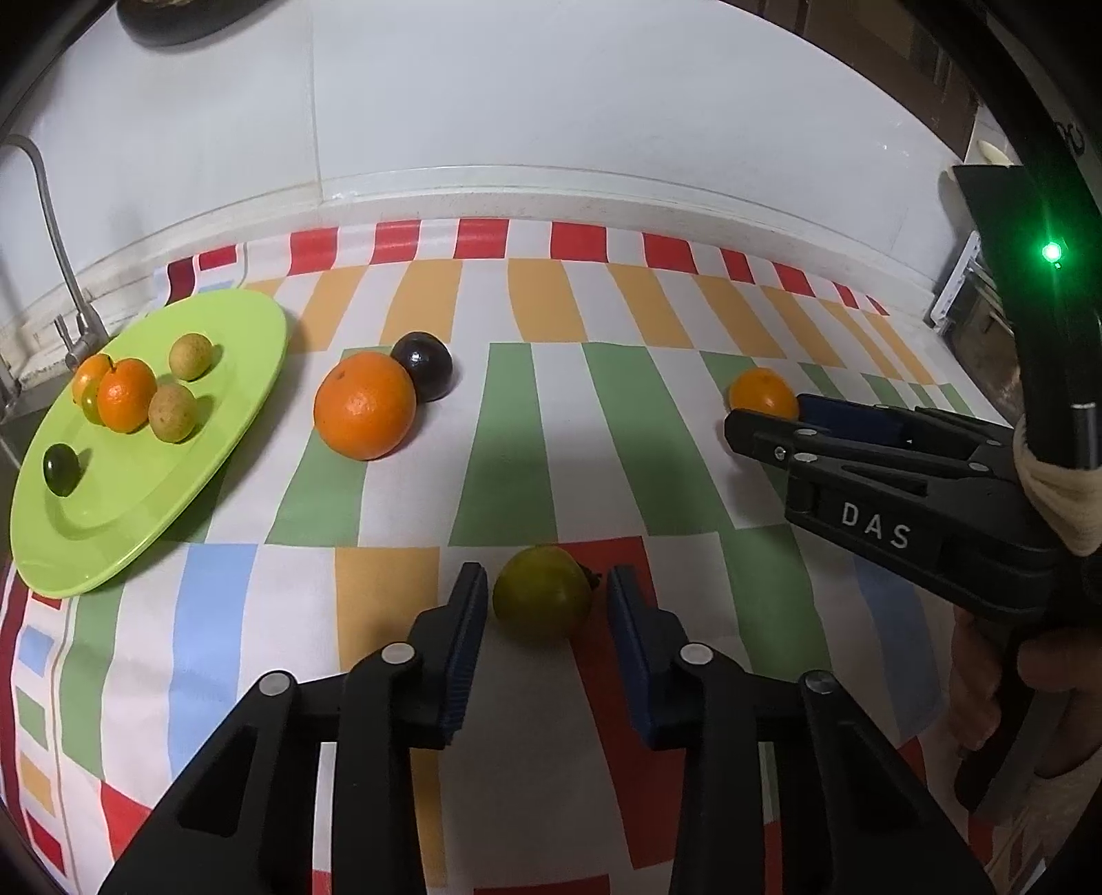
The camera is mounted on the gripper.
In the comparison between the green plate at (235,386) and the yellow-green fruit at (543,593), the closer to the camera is the yellow-green fruit.
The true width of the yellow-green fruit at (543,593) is 2.7cm.
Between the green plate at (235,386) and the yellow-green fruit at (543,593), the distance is 17.4cm.
